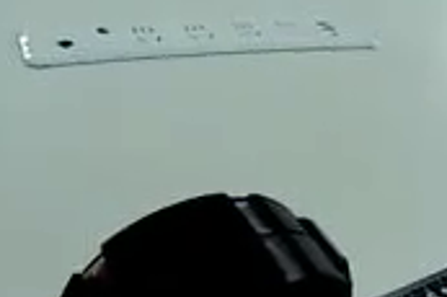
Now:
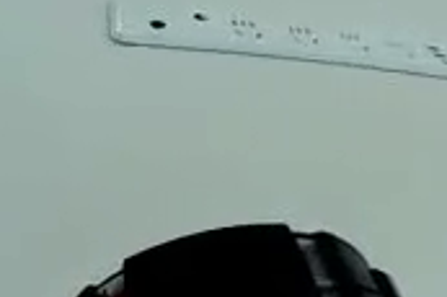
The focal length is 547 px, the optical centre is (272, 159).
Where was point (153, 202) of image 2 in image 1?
[97, 204]
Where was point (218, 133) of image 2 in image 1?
[140, 133]
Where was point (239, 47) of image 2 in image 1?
[143, 52]
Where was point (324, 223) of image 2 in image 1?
[253, 188]
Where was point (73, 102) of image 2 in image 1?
[5, 128]
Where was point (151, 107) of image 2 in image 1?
[75, 120]
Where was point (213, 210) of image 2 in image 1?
[150, 202]
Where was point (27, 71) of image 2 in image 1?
out of view
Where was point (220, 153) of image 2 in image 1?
[146, 151]
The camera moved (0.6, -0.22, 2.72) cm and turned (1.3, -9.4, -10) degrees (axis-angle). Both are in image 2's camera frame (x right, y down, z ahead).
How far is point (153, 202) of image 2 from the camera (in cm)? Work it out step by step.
Match in image 1: (97, 204)
Lens distortion: too large to triangulate
Depth by eye ≈ 21.9 cm
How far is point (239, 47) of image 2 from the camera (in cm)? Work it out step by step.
Match in image 1: (143, 52)
Lens distortion: too large to triangulate
Depth by eye ≈ 33.5 cm
